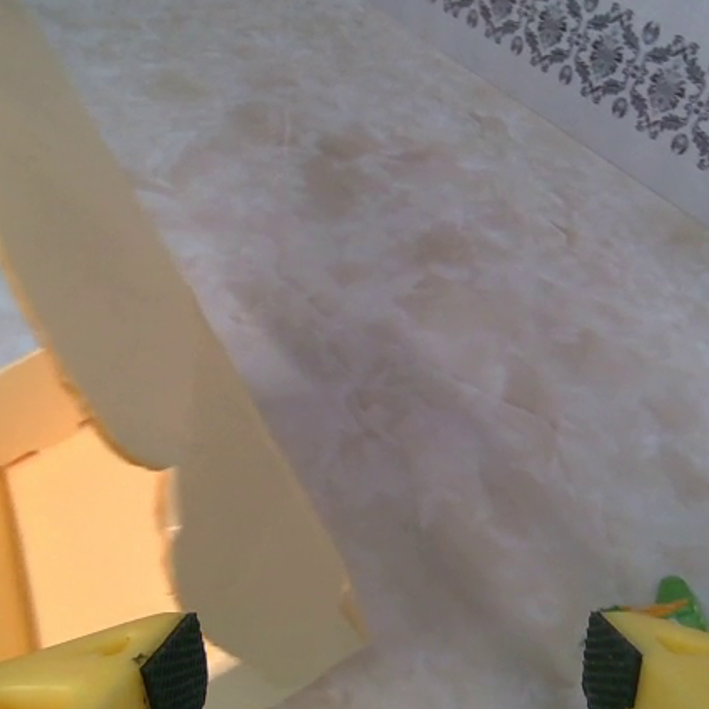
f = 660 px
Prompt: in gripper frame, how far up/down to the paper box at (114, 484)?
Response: 69 mm down

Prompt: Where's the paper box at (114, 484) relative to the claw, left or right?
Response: Left

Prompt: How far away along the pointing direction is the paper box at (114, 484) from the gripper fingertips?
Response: 148 mm

